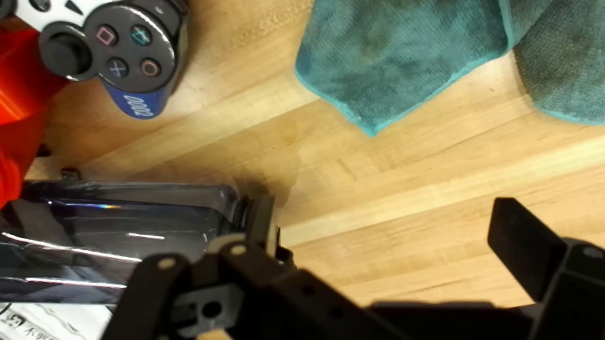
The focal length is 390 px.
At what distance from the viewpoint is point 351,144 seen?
0.283 metres

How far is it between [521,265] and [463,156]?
156 mm

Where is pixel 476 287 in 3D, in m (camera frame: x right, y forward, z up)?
(0.170, 0.379, -0.115)

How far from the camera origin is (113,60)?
20.4cm

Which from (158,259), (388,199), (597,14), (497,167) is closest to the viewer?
(158,259)

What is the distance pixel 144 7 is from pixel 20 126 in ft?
0.341

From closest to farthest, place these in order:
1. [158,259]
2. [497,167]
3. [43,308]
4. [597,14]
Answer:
1. [158,259]
2. [597,14]
3. [497,167]
4. [43,308]

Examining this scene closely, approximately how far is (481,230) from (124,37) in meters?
0.297

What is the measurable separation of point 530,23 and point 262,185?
0.211 m

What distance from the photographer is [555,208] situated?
0.999ft

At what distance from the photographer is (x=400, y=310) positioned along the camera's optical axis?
0.093 m

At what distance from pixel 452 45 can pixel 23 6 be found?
0.221 meters

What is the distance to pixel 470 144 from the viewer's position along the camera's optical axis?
0.273 metres

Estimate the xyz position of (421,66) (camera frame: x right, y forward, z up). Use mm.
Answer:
(68, 223, 59)

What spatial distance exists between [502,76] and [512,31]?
1.76 inches

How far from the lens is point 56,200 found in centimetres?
28.9

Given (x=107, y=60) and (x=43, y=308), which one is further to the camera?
(x=43, y=308)

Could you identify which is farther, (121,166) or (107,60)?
(121,166)

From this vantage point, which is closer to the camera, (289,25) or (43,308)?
(289,25)

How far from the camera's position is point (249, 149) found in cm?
29.6

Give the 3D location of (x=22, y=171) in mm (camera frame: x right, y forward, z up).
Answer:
(-164, 235, -1)

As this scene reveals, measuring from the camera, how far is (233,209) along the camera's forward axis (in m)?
0.284

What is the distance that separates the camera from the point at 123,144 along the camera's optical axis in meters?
0.305
